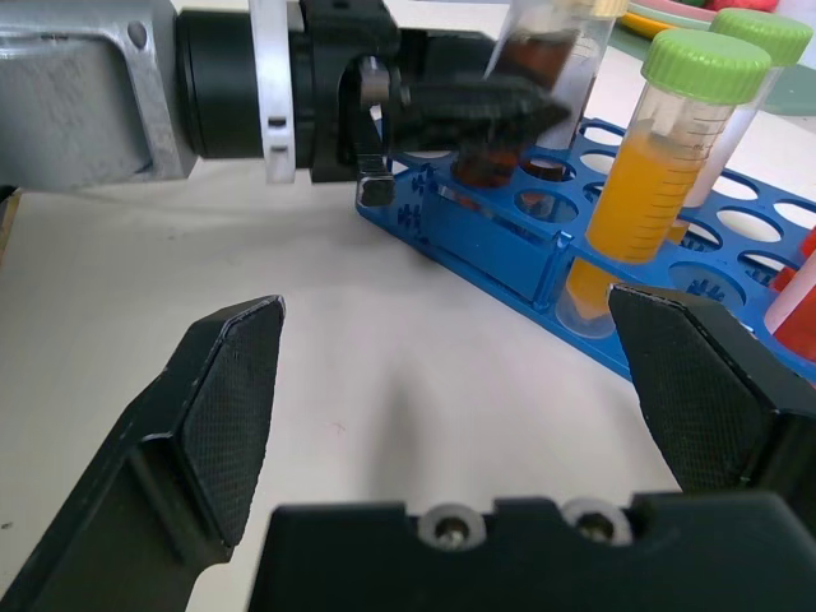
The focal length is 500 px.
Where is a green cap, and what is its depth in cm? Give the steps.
Position in the image: (706, 66)
Edge pixels: (650, 50), (761, 82)
Span in pixels = √((761 - 650)² + (82 - 50)²) = 116 px
True span ≈ 3.3 cm
Distance from the camera = focal length · true span / span in pixels = 500 · 3.3 / 116 = 14.2 cm
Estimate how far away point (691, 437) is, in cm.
7.6
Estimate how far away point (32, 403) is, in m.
0.174
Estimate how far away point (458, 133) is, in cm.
18.2
